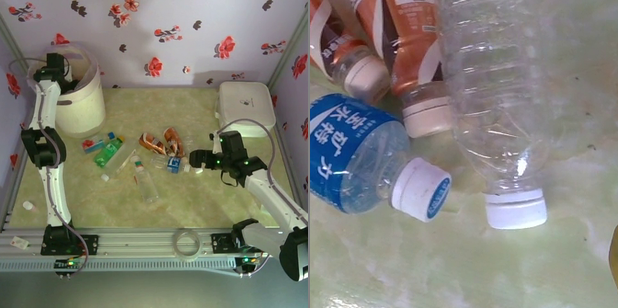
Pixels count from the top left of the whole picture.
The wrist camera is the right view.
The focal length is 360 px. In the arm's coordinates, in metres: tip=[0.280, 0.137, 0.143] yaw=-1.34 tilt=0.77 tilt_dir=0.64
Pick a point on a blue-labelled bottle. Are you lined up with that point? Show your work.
Blue-labelled bottle: pixel (351, 153)
Where the gripper would land if lowered straight down: (510, 223)
Offset right in the picture ≈ -0.073 m
Offset up in the picture ≈ 0.038 m
Picture right, in the arm's axes = (cos(yaw), sin(yaw)) = (cos(-1.34), sin(-1.34)) = (0.229, -0.973)
Picture up, in the arm's axes = (-sin(yaw), cos(yaw)) = (0.973, 0.229)
Move = offset right × picture right + offset up × picture up = -0.073 × (0.229, -0.973) + 0.038 × (0.973, 0.229) = (0.020, 0.080) m
New position = tip + move = (0.280, 0.137) + (0.020, 0.080) = (0.300, 0.217) m
Distance to move = √(0.020² + 0.080²) = 0.082 m
Lined up (within 0.02 m)? 0.082 ≥ 0.02, so no
